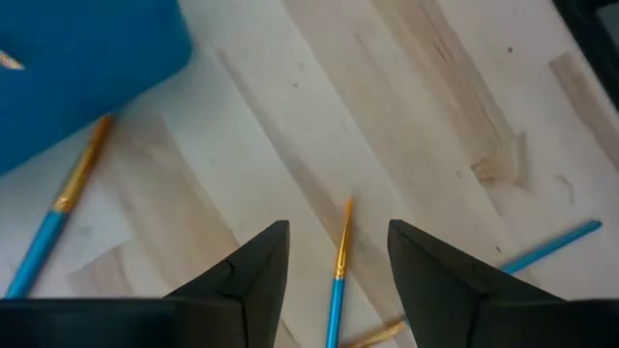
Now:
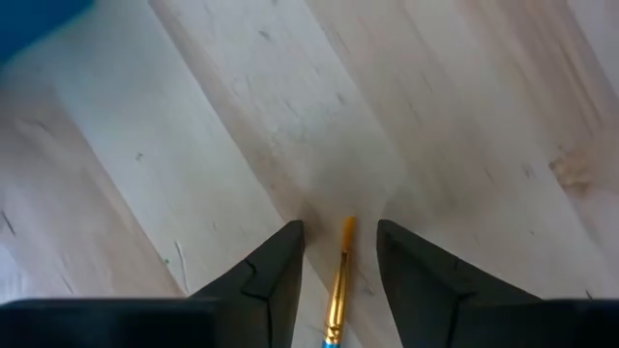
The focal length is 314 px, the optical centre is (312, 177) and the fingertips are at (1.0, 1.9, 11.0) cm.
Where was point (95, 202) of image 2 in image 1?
[185, 191]
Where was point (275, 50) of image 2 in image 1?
[302, 96]
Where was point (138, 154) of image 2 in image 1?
[213, 159]
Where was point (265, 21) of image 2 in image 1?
[296, 78]
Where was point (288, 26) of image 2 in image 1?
[310, 81]
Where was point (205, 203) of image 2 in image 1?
[257, 192]
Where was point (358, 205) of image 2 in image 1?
[355, 192]
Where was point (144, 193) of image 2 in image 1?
[217, 185]
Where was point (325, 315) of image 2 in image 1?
[335, 262]
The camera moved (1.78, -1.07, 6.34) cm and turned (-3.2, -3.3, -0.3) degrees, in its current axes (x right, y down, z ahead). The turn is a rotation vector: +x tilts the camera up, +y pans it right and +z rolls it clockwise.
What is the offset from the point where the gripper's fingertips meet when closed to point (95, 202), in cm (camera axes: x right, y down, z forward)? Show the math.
In image 1: (185, 191)
Lens distortion: small
Corrected for the turn = (185, 191) rotated by (3.2, 3.3, 0.3) degrees = (206, 173)
Disparity in x = 206 - 95 = 111 px
Pixels from centre = 206 - 312 = -106 px
Depth = (focal length · move right - pixels from centre · move ahead) / disparity = (314 · 1.78 - (-106) · 6.34) / 111 = (558.92 - (-672.04)) / 111 = 1230.96 / 111 = 11.1 cm
Right of the camera = (x - centre x) · depth / focal length = (95 - 312) · 11.1 / 314 = -7.7 cm
Down from the camera = (y - centre y) · depth / focal length = (202 - 177) · 11.1 / 314 = 0.9 cm
Offset = (right, down, depth) - fingertips = (-7.7, 0.9, 11.1) - (1.0, 1.9, 11.0) = (-8.7, -1.0, 0.1) cm
Between the fingers? no
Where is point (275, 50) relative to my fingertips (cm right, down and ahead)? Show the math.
In image 1: (302, 96)
Lens distortion: small
Corrected for the turn = (302, 96) rotated by (3.2, 3.3, 0.3) degrees = (321, 77)
Disparity in x = 321 - 275 = 46 px
Pixels from centre = 321 - 312 = 9 px
Depth = (focal length · move right - pixels from centre · move ahead) / disparity = (314 · 1.78 - 9 · 6.34) / 46 = (558.92 - 57.06) / 46 = 501.86 / 46 = 10.9 cm
Right of the camera = (x - centre x) · depth / focal length = (275 - 312) · 10.9 / 314 = -1.3 cm
Down from the camera = (y - centre y) · depth / focal length = (50 - 177) · 10.9 / 314 = -4.4 cm
Offset = (right, down, depth) - fingertips = (-1.3, -4.4, 10.9) - (1.0, 1.9, 11.0) = (-2.3, -6.3, -0.1) cm
Between the fingers? no
